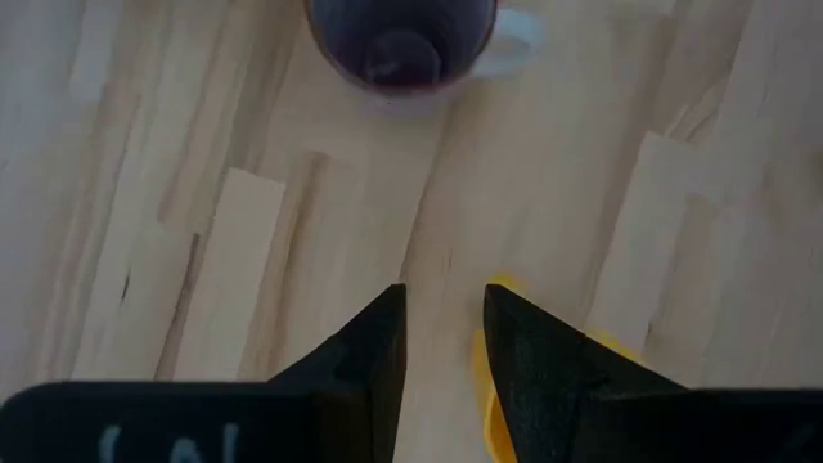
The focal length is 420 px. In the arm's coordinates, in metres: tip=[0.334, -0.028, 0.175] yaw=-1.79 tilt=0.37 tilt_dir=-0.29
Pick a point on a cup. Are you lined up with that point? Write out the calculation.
Cup: pixel (404, 45)
Spot straight below the gripper: (422, 268)
Gap right in the image ≈ -0.013 m
Gap up in the image ≈ 0.152 m
Image right, in the arm's axes = (cos(yaw), sin(yaw)) = (cos(-1.79), sin(-1.79)) = (-0.217, -0.976)
Image up, in the arm's axes = (-sin(yaw), cos(yaw)) = (0.976, -0.217)
Move = gap right * image right + gap up * image up = -0.013 * (-0.217, -0.976) + 0.152 * (0.976, -0.217) = (0.151, -0.020) m
Goal = tip + move = (0.334, -0.028) + (0.151, -0.020) = (0.485, -0.048) m
Length of the move = sqrt(0.151^2 + (-0.020)^2) = 0.152 m
Lined up (within 0.02 m)? 0.152 >= 0.02, so no
